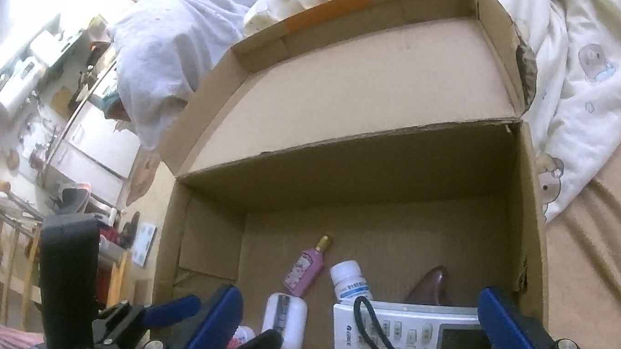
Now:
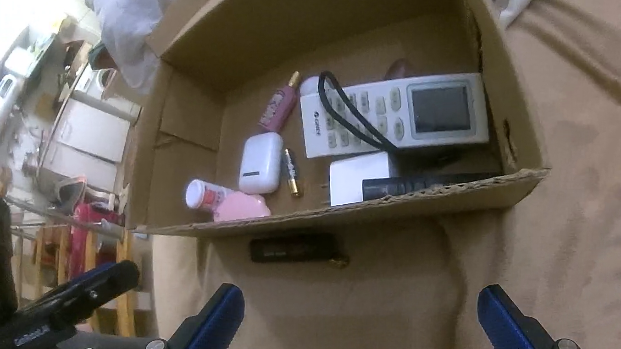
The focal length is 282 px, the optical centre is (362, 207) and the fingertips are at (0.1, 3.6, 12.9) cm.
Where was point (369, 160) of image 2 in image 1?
out of view
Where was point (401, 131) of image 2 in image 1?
out of view
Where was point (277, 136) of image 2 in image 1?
[302, 303]
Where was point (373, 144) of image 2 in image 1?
out of view
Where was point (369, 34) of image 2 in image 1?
[408, 210]
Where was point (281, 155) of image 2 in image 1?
[306, 321]
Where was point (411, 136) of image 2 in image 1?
out of view
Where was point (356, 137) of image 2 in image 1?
out of view
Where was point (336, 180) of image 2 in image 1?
out of view
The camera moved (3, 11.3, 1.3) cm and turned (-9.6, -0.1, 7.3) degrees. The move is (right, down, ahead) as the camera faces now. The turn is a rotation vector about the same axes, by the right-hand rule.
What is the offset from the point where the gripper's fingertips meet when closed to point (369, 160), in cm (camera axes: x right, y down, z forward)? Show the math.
Match in image 1: out of view, so can't triangulate
Depth ≈ 17.5 cm
Right of the camera = (x − centre x) × depth / focal length = (369 − 362) × 17.5 / 282 = 0.4 cm
Down from the camera = (y − centre y) × depth / focal length = (160 − 207) × 17.5 / 282 = -2.9 cm
Offset = (right, down, depth) − fingertips = (0.4, -2.9, 17.5) − (0.1, 3.6, 12.9) = (0.3, -6.5, 4.6) cm
Would the fingertips close on that exact spot? no
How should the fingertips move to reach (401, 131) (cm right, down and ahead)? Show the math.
Match in image 1: out of view, so can't triangulate
Depth ≈ 16.7 cm
Right of the camera = (x − centre x) × depth / focal length = (401 − 362) × 16.7 / 282 = 2.3 cm
Down from the camera = (y − centre y) × depth / focal length = (131 − 207) × 16.7 / 282 = -4.5 cm
Offset = (right, down, depth) − fingertips = (2.3, -4.5, 16.7) − (0.1, 3.6, 12.9) = (2.2, -8.1, 3.8) cm
Would the fingertips close on that exact spot? no
